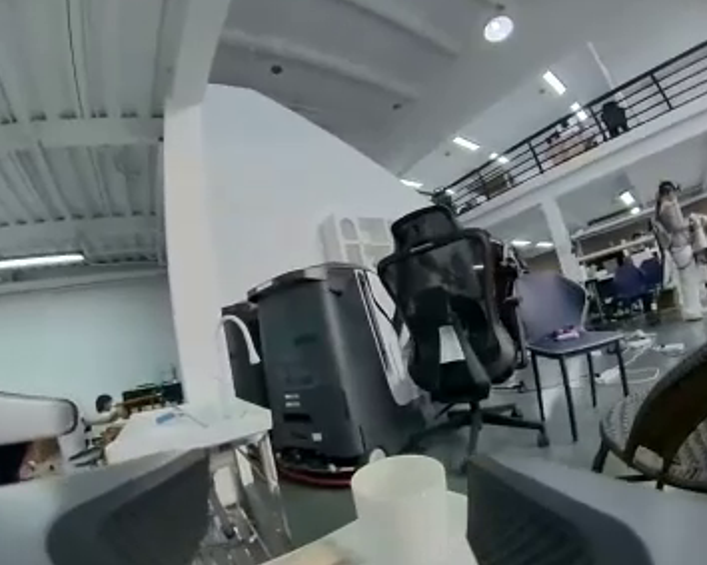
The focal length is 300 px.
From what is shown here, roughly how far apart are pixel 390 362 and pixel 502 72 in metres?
6.551

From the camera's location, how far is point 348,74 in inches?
225.41

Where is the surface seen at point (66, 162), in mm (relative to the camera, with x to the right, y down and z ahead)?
(-2496, -1124, 1945)

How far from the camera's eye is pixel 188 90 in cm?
155.8

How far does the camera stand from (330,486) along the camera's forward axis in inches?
46.58

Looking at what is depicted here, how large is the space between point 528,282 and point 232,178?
248.2cm

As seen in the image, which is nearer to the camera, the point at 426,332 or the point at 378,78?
the point at 426,332

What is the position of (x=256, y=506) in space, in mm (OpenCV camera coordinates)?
(-428, 1009, 1115)

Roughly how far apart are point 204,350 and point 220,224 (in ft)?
4.392

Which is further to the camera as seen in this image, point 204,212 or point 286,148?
point 286,148

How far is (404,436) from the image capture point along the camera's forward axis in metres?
1.397

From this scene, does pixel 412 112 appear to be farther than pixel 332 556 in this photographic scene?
Yes

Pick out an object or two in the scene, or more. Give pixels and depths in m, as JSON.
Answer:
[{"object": "white cup", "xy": [406, 506], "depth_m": 0.206}]

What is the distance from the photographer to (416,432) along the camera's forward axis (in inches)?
57.42

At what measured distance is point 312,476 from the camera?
47.32 inches

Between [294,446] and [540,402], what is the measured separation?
1288mm

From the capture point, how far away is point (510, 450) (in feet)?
3.843

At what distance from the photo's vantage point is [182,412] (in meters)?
1.126
